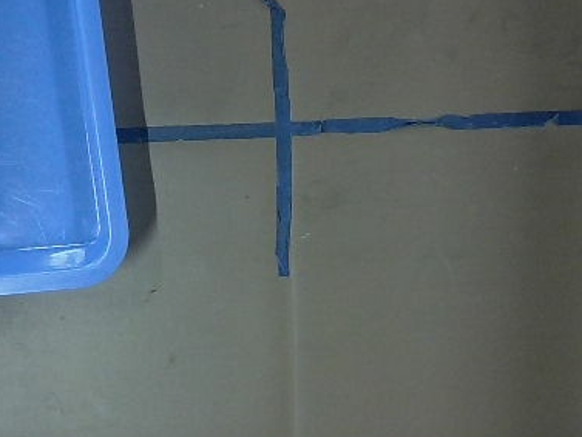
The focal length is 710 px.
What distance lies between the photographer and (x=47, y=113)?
0.469 meters

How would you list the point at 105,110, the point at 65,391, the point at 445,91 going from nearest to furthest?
the point at 105,110
the point at 445,91
the point at 65,391

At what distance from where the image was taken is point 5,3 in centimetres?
45.5

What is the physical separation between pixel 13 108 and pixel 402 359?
12.52 inches

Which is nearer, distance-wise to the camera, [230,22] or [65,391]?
[230,22]

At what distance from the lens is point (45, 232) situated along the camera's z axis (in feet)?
1.590

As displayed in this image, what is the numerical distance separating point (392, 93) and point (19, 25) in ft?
0.821

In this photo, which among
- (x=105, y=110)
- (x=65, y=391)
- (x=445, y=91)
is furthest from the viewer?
(x=65, y=391)

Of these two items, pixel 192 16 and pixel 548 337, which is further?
pixel 548 337

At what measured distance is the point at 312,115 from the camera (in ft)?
1.554

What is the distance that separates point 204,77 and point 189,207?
8.8cm

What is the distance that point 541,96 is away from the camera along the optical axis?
47.7 cm

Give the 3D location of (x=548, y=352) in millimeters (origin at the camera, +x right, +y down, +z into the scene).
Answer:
(179, 94, 512)

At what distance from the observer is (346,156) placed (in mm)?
480

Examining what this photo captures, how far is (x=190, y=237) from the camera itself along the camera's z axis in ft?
1.598

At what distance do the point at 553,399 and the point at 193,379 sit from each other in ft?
0.836

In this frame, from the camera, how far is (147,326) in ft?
1.638

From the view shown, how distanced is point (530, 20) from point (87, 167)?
0.307m

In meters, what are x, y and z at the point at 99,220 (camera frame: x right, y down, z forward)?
(-0.129, 0.001, 0.476)

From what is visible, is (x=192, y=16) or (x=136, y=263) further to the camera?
(x=136, y=263)

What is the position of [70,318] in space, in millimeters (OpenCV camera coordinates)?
(-156, 71, 497)

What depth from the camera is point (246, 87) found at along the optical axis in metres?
0.468

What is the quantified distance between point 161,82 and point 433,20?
18.1 cm
